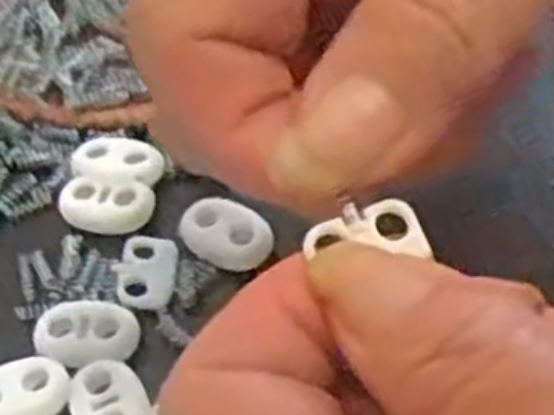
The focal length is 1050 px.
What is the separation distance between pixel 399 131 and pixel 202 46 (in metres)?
0.03

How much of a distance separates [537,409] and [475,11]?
6.3 centimetres

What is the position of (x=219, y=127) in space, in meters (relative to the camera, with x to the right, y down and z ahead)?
(-0.009, -0.012, 0.163)

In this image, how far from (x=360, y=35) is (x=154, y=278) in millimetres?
96

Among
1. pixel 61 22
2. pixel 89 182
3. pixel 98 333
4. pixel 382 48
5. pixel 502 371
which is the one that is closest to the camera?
pixel 502 371

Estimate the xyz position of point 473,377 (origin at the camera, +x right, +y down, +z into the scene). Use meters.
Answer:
(0.024, 0.021, 0.127)

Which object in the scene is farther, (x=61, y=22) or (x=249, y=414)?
(x=61, y=22)

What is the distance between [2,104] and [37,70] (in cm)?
1.3

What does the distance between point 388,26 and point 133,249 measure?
0.340ft

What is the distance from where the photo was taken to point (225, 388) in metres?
0.14

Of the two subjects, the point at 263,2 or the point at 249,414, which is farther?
the point at 263,2

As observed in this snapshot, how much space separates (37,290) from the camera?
24.1 centimetres

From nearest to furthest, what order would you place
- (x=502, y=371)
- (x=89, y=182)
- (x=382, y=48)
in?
(x=502, y=371)
(x=382, y=48)
(x=89, y=182)

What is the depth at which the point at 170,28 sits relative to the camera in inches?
6.32

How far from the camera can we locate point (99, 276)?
0.787ft

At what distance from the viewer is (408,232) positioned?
16.2cm

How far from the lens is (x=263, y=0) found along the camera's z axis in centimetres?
16.0

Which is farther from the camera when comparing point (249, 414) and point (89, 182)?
point (89, 182)

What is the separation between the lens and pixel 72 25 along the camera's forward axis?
29.3 cm

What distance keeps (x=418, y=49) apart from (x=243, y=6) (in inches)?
1.06

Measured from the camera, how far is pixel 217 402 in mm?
141

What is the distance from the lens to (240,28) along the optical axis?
161mm

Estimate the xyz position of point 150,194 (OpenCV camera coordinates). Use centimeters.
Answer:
(-3.0, -0.3, 25.1)
